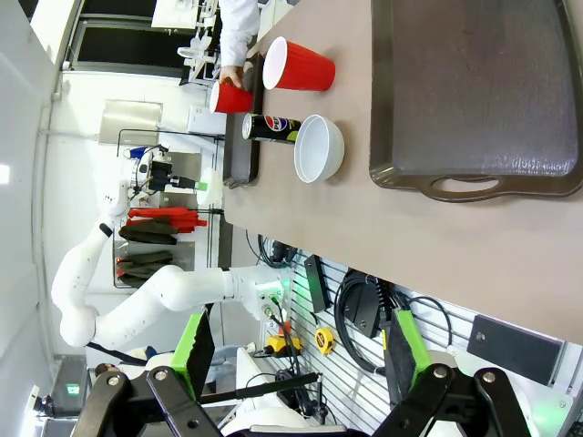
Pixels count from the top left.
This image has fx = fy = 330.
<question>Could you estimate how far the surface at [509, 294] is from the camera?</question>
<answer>~27.2 centimetres</answer>
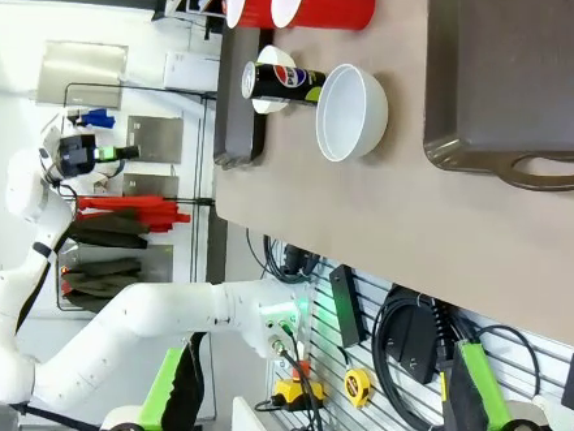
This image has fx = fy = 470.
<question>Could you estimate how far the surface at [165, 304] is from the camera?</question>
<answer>~94.0 centimetres</answer>
